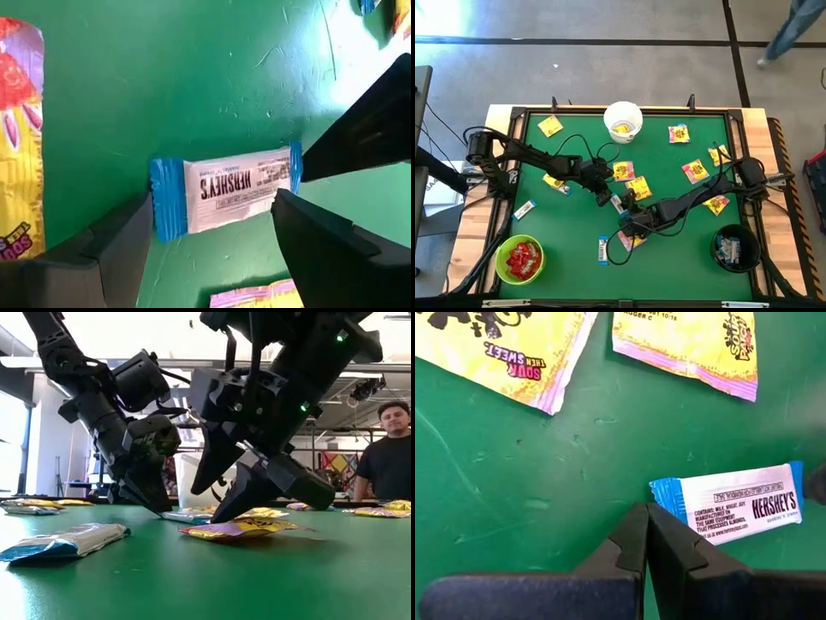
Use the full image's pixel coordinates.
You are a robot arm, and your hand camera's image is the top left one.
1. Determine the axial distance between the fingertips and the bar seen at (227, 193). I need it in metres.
0.016
